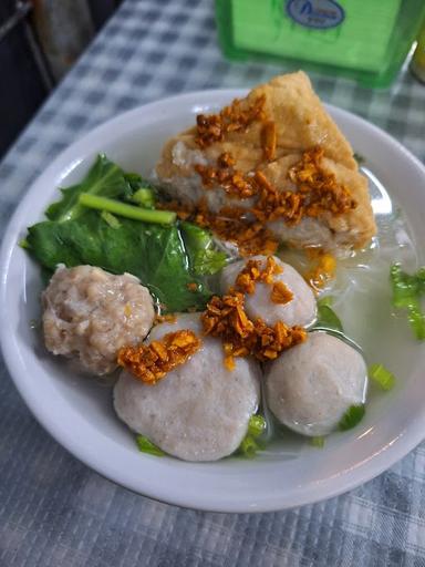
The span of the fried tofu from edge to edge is 7.2 centimetres.
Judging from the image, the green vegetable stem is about 3.8 centimetres long.
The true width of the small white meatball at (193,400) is 4.8 centimetres.
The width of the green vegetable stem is 0.5 centimetres.
